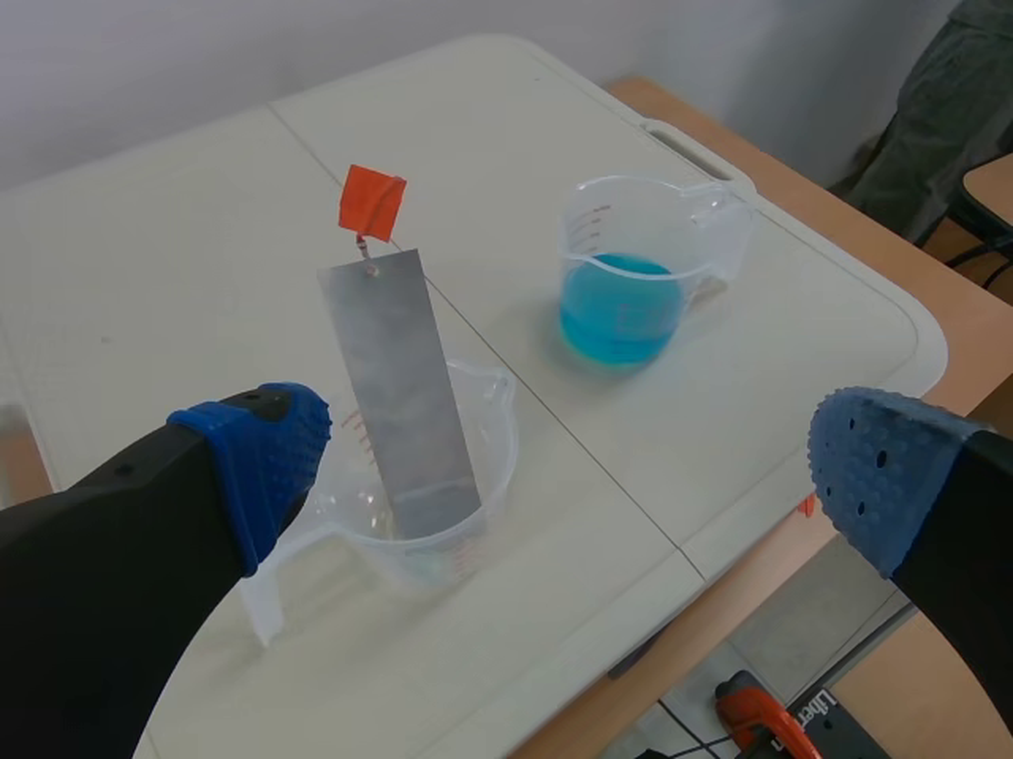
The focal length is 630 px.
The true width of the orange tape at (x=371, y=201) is 2.1 centimeters.
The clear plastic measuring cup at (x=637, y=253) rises 8.4 centimeters from the table.
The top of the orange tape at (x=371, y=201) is 17.3 centimeters above the table.
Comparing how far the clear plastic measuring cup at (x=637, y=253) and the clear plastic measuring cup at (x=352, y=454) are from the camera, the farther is the clear plastic measuring cup at (x=637, y=253).
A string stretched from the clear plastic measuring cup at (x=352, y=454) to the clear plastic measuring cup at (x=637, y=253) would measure 22.5 centimeters.
